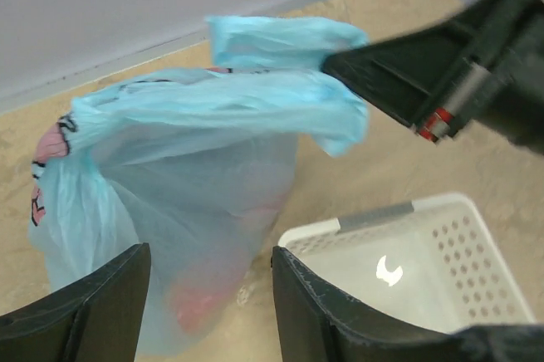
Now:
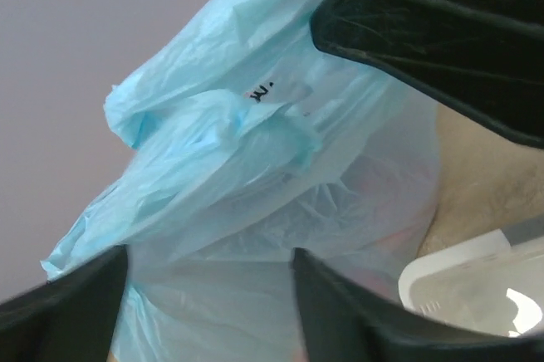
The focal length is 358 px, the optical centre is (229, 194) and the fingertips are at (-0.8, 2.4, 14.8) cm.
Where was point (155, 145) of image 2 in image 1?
[267, 77]
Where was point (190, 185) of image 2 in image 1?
[287, 108]
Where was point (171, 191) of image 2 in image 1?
[264, 105]
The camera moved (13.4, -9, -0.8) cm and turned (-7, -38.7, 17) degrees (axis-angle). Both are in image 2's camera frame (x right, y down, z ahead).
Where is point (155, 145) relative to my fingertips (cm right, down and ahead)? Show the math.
In image 1: (267, 77)
Lens distortion: small
Corrected for the turn = (267, 77) rotated by (7, 38.7, -17) degrees = (522, -82)
Disparity in x = 522 − 155 = 367 px
Pixels from centre = 522 − 229 = 293 px
Depth = (focal length × move right − pixels from centre × move ahead) ÷ disparity = (358 × 13.4 − 293 × (-0.8)) ÷ 367 = (4797.2 − (-234.4)) ÷ 367 = 5031.6 ÷ 367 = 13.7 cm
Right of the camera = (x − centre x) × depth ÷ focal length = (155 − 229) × 13.7 ÷ 358 = -2.8 cm
Down from the camera = (y − centre y) × depth ÷ focal length = (145 − 194) × 13.7 ÷ 358 = -1.9 cm
Offset = (right, down, depth) − fingertips = (-2.8, -1.9, 13.7) − (-0.8, 2.4, 14.8) = (-2.0, -4.3, -1.1) cm
Between the fingers? no
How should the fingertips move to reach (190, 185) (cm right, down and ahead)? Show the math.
In image 1: (287, 108)
Lens distortion: small
Corrected for the turn = (287, 108) rotated by (7, 38.7, -17) degrees = (573, -59)
Disparity in x = 573 − 190 = 383 px
Pixels from centre = 573 − 229 = 344 px
Depth = (focal length × move right − pixels from centre × move ahead) ÷ disparity = (358 × 13.4 − 344 × (-0.8)) ÷ 383 = (4797.2 − (-275.2)) ÷ 383 = 5072.4 ÷ 383 = 13.2 cm
Right of the camera = (x − centre x) × depth ÷ focal length = (190 − 229) × 13.2 ÷ 358 = -1.4 cm
Down from the camera = (y − centre y) × depth ÷ focal length = (185 − 194) × 13.2 ÷ 358 = -0.3 cm
Offset = (right, down, depth) − fingertips = (-1.4, -0.3, 13.2) − (-0.8, 2.4, 14.8) = (-0.6, -2.7, -1.6) cm
Between the fingers? no
